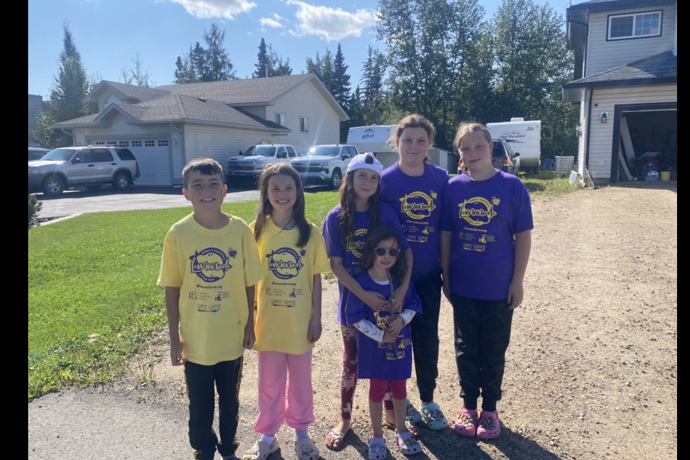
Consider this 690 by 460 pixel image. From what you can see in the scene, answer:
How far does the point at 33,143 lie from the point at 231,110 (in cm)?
2665

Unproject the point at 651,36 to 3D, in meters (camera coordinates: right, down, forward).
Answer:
(11.38, -7.19, 17.94)

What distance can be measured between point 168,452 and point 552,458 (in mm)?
2285

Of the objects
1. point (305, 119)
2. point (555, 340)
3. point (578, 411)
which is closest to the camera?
point (578, 411)

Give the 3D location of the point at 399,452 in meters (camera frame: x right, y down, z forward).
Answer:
(0.33, 1.35, 2.97)

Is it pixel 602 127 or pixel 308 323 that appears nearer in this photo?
pixel 308 323

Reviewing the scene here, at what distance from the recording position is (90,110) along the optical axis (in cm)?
3057

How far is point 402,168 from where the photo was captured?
317cm

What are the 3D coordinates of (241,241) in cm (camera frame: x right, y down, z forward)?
(-59, 6, 278)

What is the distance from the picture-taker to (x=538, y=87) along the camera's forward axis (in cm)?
4093

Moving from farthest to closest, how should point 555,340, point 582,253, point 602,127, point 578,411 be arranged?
1. point 602,127
2. point 582,253
3. point 555,340
4. point 578,411

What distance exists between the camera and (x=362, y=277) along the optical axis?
117 inches

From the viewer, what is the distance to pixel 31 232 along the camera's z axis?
35.0 ft

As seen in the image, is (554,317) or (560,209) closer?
(554,317)

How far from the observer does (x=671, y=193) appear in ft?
44.2

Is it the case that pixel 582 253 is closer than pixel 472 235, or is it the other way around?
pixel 472 235

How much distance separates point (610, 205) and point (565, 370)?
976 centimetres

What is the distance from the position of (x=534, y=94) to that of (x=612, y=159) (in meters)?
27.0

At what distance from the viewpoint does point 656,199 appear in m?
12.6

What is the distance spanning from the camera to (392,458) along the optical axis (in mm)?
2907

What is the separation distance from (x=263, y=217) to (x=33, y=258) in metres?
7.02

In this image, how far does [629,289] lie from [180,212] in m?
10.7

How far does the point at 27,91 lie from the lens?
8.09 feet
